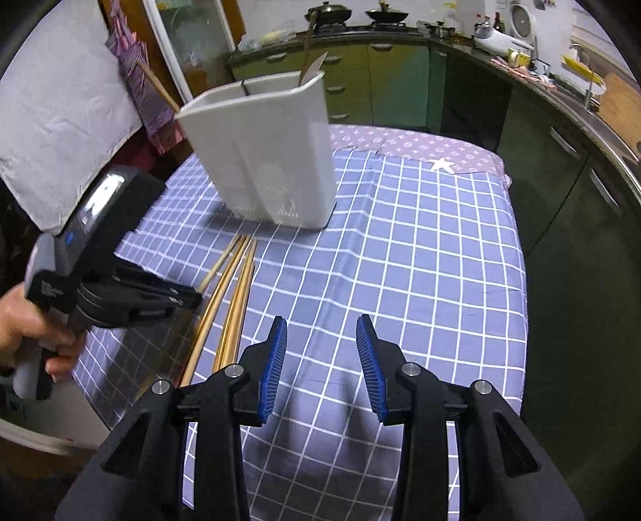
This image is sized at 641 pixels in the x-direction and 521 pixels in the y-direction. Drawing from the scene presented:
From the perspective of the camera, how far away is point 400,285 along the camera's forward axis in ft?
0.733

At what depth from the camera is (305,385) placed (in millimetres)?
189

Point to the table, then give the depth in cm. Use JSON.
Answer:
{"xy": [421, 261], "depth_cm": 23.2}

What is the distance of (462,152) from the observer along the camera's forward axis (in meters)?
0.320

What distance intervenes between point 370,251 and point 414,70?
1618 millimetres

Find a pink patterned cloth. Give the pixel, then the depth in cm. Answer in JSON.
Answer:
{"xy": [400, 142], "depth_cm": 34.8}

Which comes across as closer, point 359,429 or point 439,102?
point 359,429

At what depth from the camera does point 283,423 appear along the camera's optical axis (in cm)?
17.2

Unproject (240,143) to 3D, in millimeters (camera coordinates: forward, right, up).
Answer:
(193, -69, 108)

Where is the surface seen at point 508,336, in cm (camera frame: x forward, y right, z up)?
(17.3, 17.9, -6.7)

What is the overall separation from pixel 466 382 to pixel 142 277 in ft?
1.018

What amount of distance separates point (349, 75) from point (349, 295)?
1.605 metres

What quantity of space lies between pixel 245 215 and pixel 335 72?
58.98 inches

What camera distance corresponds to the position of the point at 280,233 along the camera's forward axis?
0.281 meters

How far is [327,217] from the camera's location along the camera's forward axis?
0.868 ft

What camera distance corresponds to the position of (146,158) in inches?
42.71

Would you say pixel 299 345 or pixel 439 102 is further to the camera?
pixel 439 102

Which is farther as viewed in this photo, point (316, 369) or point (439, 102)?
point (439, 102)

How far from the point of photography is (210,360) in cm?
21.2
